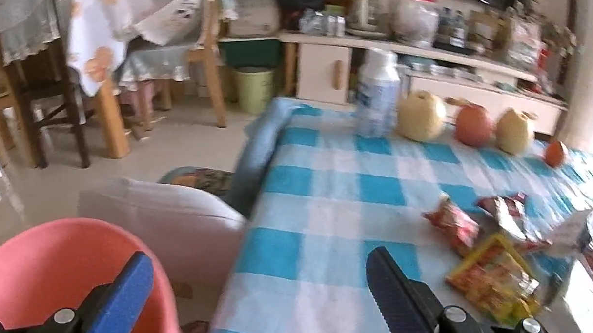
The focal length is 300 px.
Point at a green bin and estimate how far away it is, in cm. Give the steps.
Location: (254, 88)
Opposite edges: (236, 90), (273, 90)
Size in pixels = 273 − 236 = 37 px
Physical size ≈ 20.0 cm
Distance from the camera = focal length × physical size / size in pixels = 300 × 20.0 / 37 = 162.2 cm
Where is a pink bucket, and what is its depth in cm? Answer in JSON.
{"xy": [34, 284], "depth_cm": 21.0}
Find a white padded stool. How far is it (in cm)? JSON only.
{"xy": [161, 210], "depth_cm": 31.1}
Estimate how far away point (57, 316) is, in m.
0.064
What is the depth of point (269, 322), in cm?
20.4
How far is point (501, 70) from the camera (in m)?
1.103
